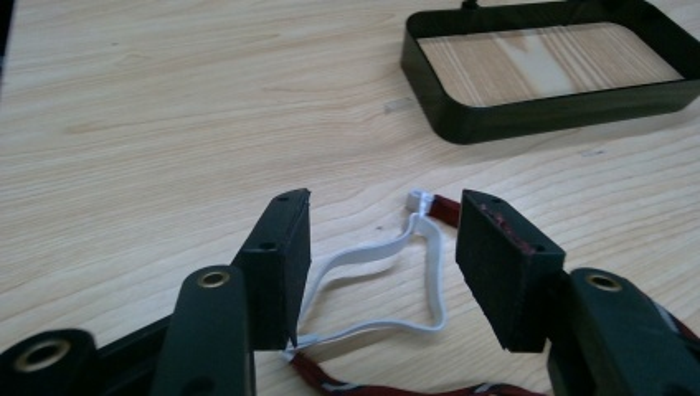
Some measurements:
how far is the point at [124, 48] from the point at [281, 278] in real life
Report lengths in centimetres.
roughly 25.8 cm
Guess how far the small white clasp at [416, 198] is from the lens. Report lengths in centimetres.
roughly 18.5 cm
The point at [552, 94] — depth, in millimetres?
roughly 240 mm
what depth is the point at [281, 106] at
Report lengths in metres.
roughly 0.229 m
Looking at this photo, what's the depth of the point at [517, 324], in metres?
roughly 0.073 m
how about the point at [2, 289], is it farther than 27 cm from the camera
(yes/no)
no
